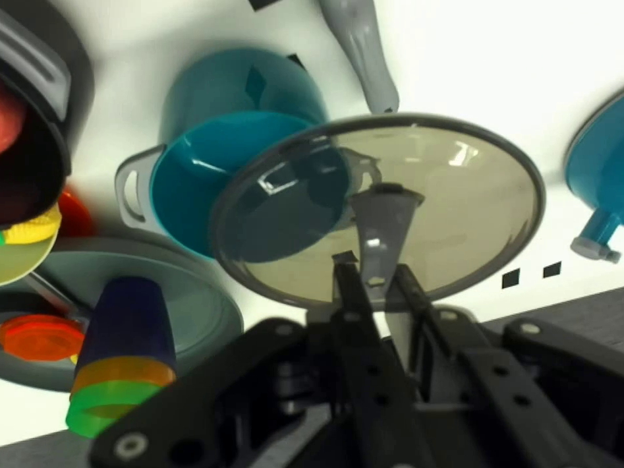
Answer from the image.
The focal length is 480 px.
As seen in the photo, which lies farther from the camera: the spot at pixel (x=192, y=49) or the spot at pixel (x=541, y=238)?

The spot at pixel (x=541, y=238).

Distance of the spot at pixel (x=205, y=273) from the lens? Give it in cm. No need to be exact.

37 cm.

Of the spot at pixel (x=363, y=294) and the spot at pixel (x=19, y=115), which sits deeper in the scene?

The spot at pixel (x=19, y=115).

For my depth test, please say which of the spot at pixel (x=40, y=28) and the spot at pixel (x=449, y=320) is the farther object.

The spot at pixel (x=40, y=28).

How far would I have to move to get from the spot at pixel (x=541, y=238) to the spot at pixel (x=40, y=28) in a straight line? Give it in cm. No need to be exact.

44 cm.

